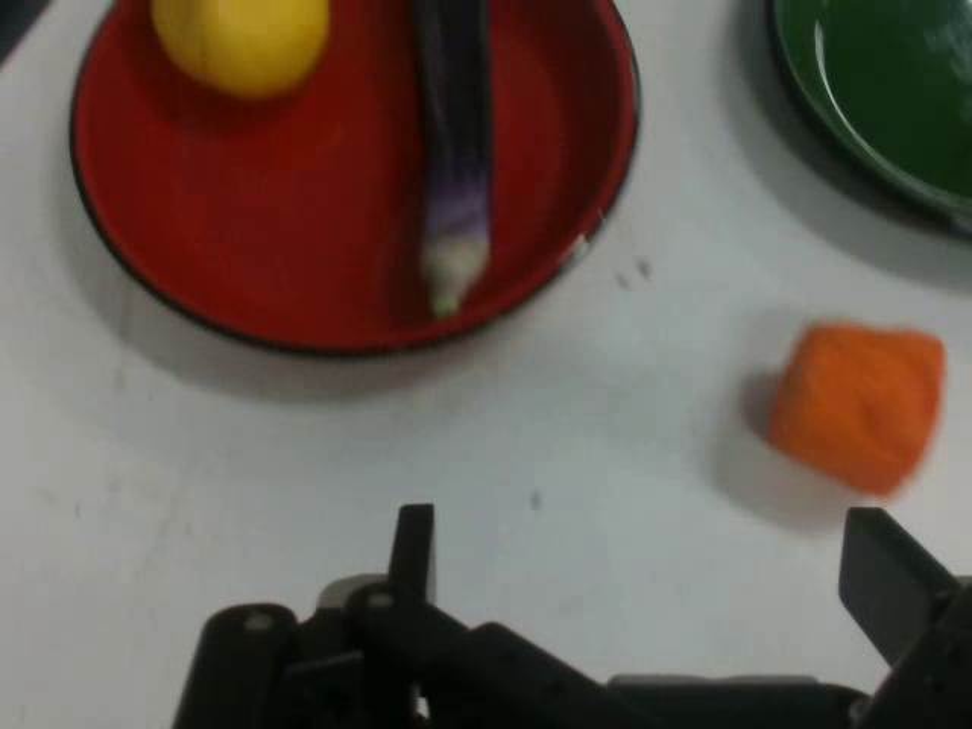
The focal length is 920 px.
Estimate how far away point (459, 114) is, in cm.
39.4
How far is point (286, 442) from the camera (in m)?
0.371
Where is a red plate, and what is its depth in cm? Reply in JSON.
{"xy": [268, 219], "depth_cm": 40.6}
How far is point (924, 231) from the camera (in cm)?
40.7
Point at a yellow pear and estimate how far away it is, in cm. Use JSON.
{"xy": [251, 49], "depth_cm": 39.5}
